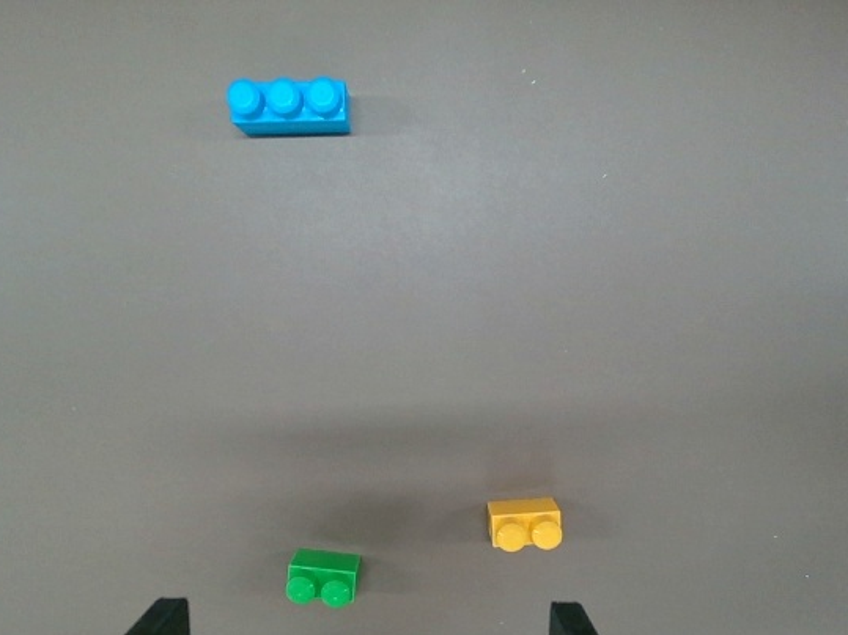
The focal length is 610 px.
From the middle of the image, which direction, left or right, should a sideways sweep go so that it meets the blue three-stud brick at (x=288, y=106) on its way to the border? left
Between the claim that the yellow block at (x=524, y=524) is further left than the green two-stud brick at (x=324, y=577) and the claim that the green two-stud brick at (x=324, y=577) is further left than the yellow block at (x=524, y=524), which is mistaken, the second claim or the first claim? the first claim
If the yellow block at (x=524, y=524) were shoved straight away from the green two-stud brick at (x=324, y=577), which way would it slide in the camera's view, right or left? right
